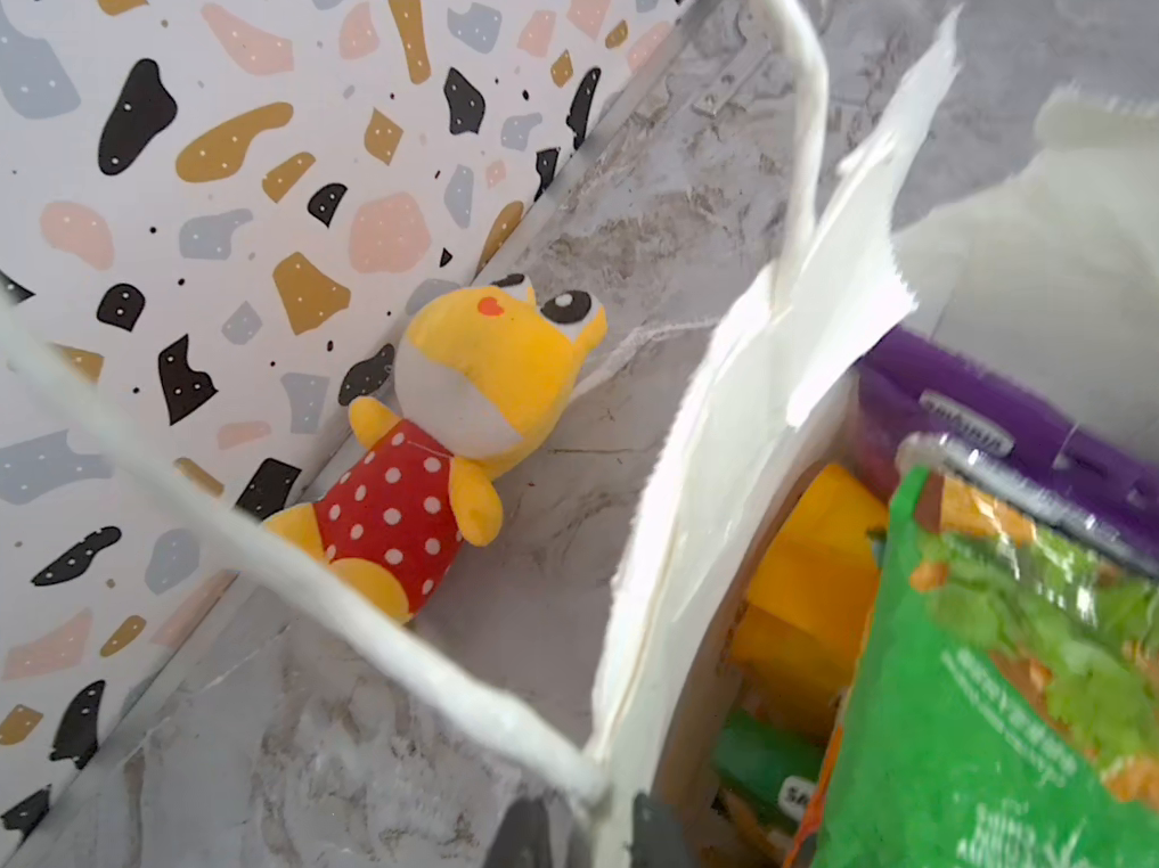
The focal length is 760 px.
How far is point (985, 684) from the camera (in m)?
0.14
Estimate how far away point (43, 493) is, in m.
0.38
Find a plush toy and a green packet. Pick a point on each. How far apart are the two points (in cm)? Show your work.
Plush toy: at (491, 354), depth ≈ 38.3 cm
Green packet: at (1145, 852), depth ≈ 12.6 cm
Gap across the image ≈ 17.2 cm
Depth gap = 38.3 - 12.6 = 25.7 cm
Distance = √(gap across the image² + depth gap²) = √(17.2² + 25.7²) = 30.9 cm
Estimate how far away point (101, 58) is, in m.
0.33
